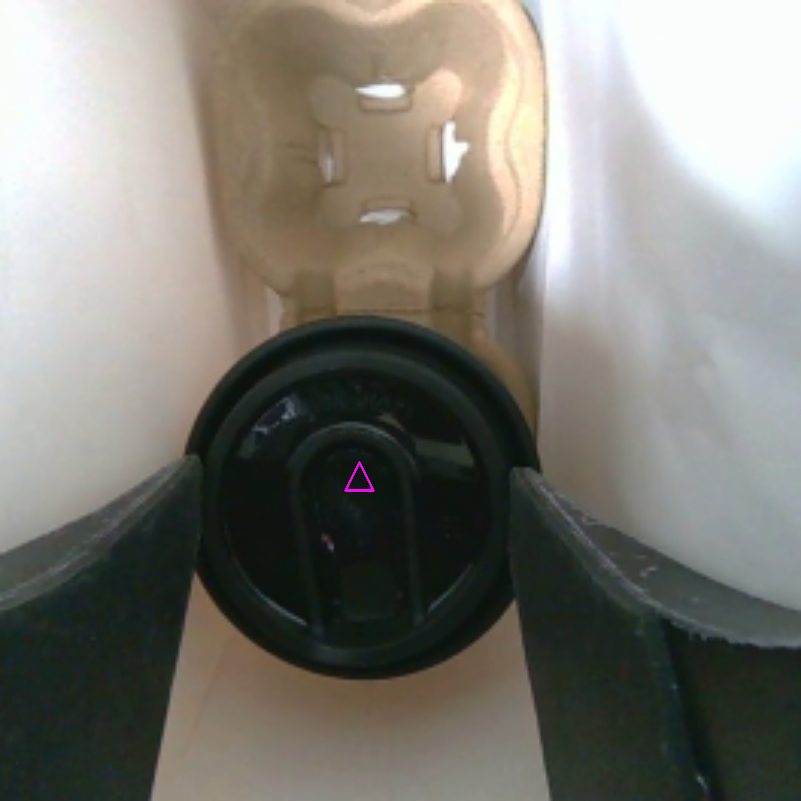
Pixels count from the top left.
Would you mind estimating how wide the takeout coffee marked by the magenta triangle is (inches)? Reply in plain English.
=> Somewhere near 2.7 inches.
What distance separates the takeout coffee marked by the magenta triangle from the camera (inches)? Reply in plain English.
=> Estimated at 5.7 inches.
